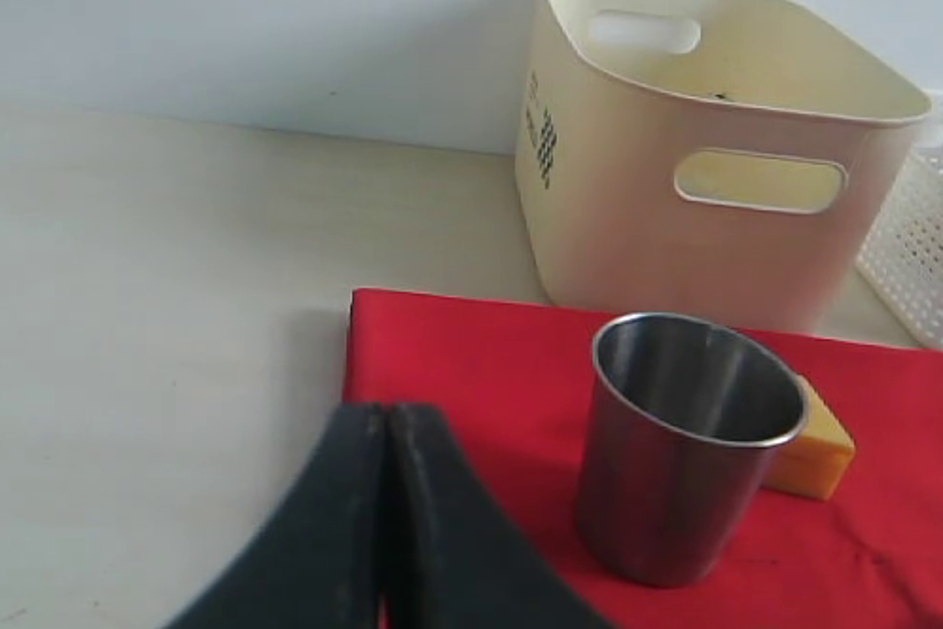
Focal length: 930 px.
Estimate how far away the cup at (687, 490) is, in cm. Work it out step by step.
Real size ≈ 9.8 cm
Edge pixels: (679, 584), (704, 320)
Size in pixels = √((704 − 679)² + (584 − 320)²) = 265 px
Depth = focal length × real size ÷ size in pixels = 930 × 9.8 ÷ 265 = 34.4 cm
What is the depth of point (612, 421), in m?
0.330
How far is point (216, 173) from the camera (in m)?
0.632
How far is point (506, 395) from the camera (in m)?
0.428
